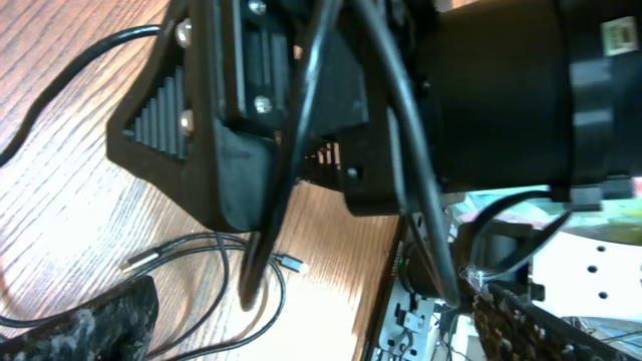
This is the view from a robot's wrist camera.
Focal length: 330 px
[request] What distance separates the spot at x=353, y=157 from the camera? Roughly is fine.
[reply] 3 inches
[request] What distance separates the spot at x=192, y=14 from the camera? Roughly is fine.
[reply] 3 inches
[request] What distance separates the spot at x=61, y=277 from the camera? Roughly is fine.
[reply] 10 inches
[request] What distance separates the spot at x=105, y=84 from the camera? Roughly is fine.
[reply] 12 inches
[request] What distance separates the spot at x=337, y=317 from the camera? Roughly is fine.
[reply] 14 inches
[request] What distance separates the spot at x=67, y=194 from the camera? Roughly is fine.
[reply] 10 inches
